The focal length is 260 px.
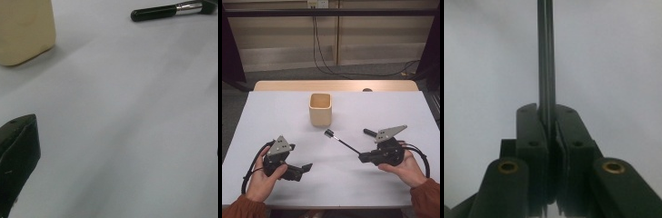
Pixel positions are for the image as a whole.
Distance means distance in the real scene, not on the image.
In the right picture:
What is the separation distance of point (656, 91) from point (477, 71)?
0.133 meters

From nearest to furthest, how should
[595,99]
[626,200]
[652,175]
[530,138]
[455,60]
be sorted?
[626,200], [530,138], [652,175], [595,99], [455,60]

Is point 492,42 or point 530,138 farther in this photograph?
point 492,42

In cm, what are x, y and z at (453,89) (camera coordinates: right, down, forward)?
(-7.9, -1.6, 19.8)

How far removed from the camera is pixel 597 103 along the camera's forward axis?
0.183 meters

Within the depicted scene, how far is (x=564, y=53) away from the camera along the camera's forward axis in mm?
206

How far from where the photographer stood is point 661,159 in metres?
0.161

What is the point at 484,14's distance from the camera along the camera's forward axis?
0.237m

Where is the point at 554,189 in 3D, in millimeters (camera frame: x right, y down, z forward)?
(0, 26, 85)

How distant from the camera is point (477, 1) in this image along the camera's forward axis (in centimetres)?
24.7

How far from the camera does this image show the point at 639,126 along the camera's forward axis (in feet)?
0.566

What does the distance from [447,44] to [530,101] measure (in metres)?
0.100

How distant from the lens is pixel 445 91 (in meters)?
0.197

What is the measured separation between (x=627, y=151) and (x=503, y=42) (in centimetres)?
13.1

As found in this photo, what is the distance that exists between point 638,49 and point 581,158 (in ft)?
0.491

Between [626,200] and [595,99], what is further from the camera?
[595,99]

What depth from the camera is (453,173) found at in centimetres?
16.4
